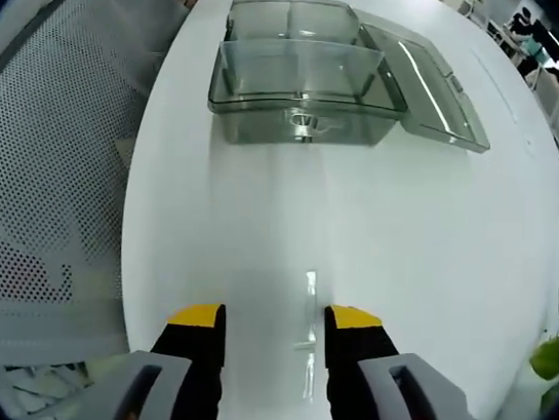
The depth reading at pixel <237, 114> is 10.8cm.
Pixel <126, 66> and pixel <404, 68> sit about 28.2cm from each other.
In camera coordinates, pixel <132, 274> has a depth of 12.2cm.
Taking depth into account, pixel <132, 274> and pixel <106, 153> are 10.3cm apart.
